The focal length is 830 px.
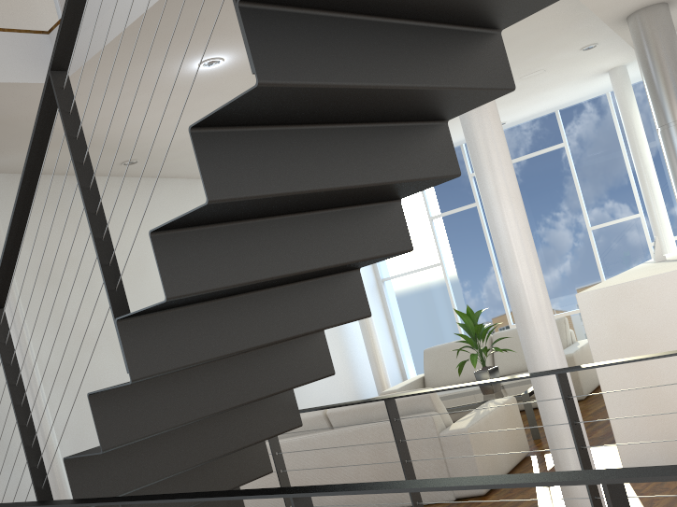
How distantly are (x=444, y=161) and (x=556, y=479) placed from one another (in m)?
1.33

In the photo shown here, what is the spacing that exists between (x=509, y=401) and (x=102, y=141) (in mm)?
2828

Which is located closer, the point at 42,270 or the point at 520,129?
the point at 42,270

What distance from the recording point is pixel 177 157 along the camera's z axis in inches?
232

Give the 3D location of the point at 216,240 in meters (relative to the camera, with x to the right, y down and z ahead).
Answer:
(-0.30, -0.03, 2.07)

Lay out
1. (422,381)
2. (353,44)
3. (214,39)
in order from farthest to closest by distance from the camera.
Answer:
(422,381) → (214,39) → (353,44)

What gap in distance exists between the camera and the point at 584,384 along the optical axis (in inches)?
231

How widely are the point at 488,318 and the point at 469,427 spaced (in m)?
4.68

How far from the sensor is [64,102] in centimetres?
216

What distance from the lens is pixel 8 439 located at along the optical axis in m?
4.65

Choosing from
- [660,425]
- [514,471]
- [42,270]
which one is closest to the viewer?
[660,425]

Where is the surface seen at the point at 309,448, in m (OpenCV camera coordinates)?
(-0.15, 1.04, 4.38)

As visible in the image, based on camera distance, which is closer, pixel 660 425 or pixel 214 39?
pixel 660 425

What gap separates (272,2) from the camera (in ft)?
5.48

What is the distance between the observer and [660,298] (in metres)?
3.55

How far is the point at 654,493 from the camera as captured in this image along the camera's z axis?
3300mm

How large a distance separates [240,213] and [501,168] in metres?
1.43

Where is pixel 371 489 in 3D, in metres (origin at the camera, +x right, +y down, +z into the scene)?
(0.06, 0.42, 1.46)

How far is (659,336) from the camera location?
11.7 ft

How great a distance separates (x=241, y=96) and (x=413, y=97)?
0.54m

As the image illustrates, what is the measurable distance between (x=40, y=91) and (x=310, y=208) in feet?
7.30

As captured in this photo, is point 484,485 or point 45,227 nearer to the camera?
point 484,485

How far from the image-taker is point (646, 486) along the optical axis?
134 inches
